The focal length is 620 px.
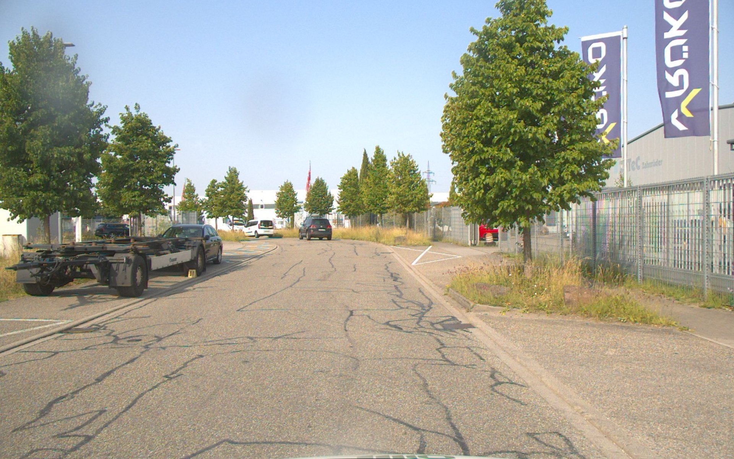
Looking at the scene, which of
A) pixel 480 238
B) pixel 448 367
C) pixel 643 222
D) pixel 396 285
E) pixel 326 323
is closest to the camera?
pixel 448 367

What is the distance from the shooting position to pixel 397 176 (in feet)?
126

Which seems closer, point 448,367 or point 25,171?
point 448,367

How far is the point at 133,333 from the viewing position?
943cm

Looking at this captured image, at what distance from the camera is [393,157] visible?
3759 centimetres

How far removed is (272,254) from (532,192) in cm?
2148

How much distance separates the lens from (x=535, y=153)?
11374 mm

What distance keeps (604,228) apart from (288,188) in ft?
171

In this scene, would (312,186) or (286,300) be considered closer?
(286,300)

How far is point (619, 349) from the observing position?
7299 mm

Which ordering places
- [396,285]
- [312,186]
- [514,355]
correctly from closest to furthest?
1. [514,355]
2. [396,285]
3. [312,186]

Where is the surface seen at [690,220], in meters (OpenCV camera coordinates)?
(6.06, -0.09, 11.78)

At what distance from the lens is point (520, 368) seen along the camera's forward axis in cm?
687

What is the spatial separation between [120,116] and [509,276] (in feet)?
56.5

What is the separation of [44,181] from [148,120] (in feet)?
26.6

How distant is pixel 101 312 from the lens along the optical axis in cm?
1162

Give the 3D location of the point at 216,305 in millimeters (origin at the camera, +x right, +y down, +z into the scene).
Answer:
(-3118, 1514, 12311)

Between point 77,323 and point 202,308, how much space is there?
7.40ft

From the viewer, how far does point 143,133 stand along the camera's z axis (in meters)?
23.1

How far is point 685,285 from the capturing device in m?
11.7

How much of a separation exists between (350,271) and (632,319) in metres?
11.9

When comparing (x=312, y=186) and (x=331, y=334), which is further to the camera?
(x=312, y=186)

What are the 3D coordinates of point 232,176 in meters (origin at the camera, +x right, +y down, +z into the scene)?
(-11.77, -3.95, 51.74)
